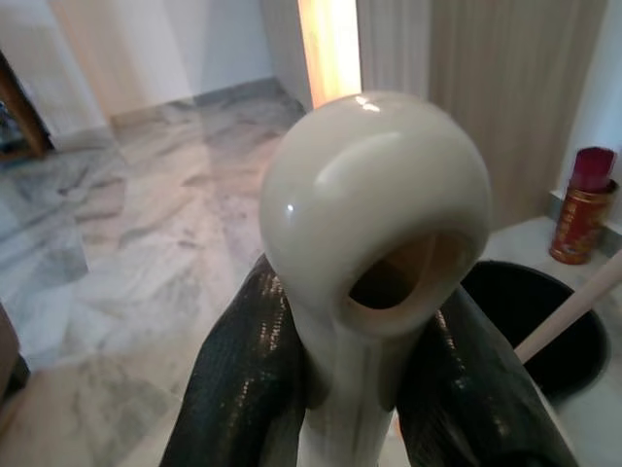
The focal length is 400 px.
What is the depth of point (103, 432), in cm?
90.6
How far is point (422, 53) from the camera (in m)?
0.897
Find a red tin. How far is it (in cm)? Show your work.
Location: (581, 205)
Opposite edges: (569, 264), (603, 148)
Size in the image = sqrt((603 - 569)**2 + (264 - 148)**2) = 121 px
Physical size ~ 32.0 cm
Distance = focal length * physical size / size in the image = 400 * 32.0 / 121 = 105.8 cm
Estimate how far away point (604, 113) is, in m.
0.992
